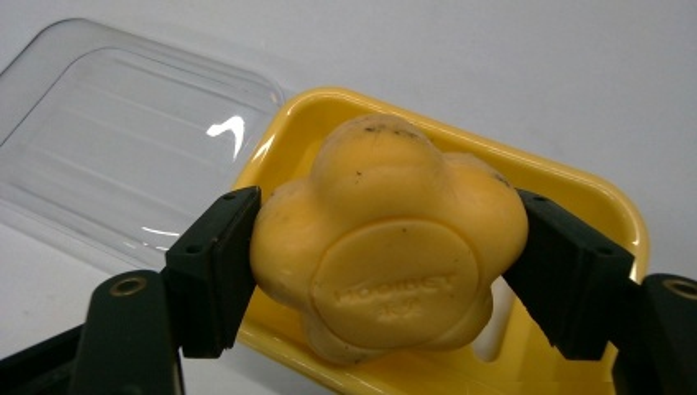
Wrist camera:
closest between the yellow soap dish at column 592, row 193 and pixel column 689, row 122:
yellow soap dish at column 592, row 193
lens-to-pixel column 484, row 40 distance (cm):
18.5
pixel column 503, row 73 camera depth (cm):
17.7
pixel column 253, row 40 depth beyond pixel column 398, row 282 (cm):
12.0
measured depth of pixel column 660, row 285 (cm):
6.3
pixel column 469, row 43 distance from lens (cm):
18.5
